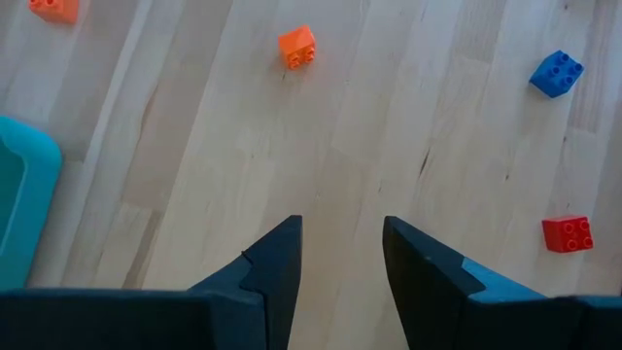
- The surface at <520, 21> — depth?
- 343 millimetres
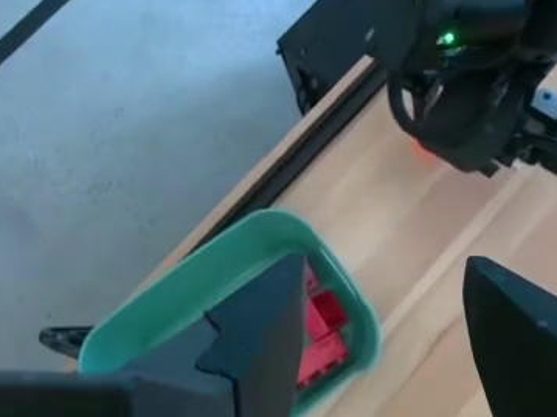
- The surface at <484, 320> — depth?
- 90 millimetres
